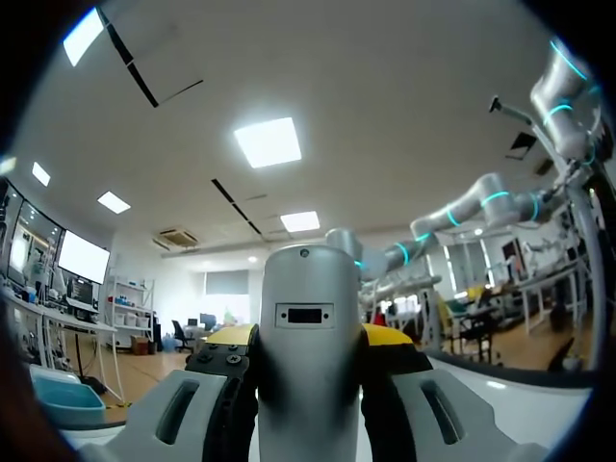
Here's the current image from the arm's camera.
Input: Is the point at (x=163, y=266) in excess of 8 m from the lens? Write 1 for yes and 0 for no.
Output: 0
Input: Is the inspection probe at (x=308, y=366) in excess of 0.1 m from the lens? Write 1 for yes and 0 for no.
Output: 0
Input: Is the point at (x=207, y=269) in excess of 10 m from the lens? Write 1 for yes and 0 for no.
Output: 0
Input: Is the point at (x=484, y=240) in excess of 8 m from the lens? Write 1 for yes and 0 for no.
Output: 0
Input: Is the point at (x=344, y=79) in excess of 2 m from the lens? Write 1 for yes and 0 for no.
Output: 0
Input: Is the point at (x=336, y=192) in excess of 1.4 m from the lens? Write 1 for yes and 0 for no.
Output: 1
